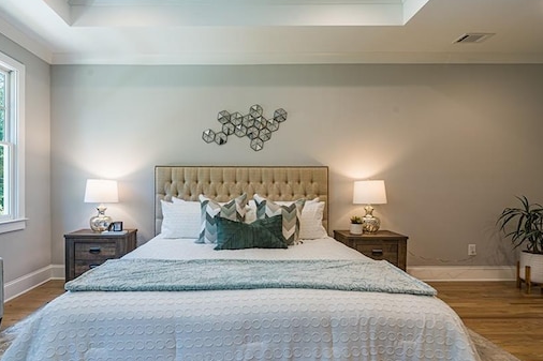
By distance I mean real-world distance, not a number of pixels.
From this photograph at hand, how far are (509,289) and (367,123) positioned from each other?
2440mm

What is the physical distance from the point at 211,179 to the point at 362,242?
1.83 metres

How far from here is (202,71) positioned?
420 centimetres

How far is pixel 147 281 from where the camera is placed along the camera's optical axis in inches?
71.6

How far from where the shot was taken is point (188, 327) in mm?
1573

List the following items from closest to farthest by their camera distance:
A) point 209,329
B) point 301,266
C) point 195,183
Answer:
point 209,329 → point 301,266 → point 195,183

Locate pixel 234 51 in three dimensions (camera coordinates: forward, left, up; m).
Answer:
(4.06, 0.44, 1.50)

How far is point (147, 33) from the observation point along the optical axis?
3.48 metres

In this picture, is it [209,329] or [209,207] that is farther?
[209,207]

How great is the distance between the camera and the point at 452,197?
4466mm

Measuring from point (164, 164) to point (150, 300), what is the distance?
8.98ft

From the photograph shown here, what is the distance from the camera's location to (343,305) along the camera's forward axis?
5.60ft

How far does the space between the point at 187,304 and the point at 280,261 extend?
892 mm

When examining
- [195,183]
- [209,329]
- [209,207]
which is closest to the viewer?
[209,329]

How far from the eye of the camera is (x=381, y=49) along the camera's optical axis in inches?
163

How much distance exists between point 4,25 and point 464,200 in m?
5.37

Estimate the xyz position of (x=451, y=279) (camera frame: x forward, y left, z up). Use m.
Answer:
(4.43, -2.17, -1.20)

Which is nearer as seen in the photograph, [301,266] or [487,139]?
[301,266]

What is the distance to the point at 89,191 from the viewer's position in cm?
372

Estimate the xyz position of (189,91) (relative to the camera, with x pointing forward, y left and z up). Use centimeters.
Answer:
(419, 100, 108)

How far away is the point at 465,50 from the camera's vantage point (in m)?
4.29

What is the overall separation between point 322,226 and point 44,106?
11.6 ft

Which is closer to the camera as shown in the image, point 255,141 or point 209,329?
point 209,329
